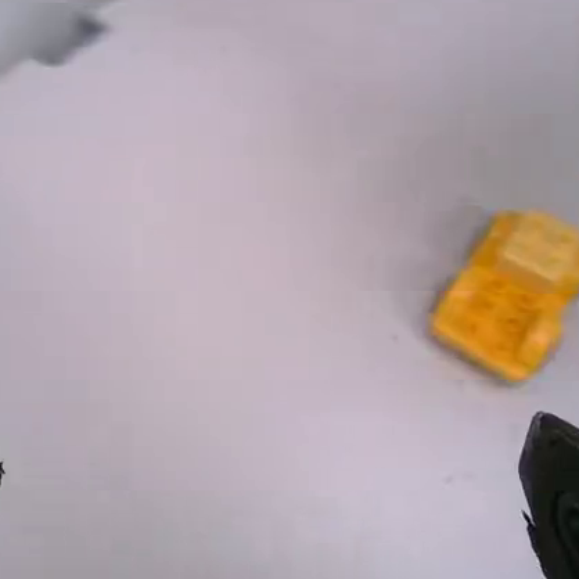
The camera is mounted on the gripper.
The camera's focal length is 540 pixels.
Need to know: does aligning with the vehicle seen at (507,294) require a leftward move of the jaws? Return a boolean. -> false
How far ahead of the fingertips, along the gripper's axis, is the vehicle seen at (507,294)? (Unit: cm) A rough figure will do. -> 18 cm
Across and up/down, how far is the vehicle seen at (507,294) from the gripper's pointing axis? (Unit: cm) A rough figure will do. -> right: 13 cm, down: 7 cm
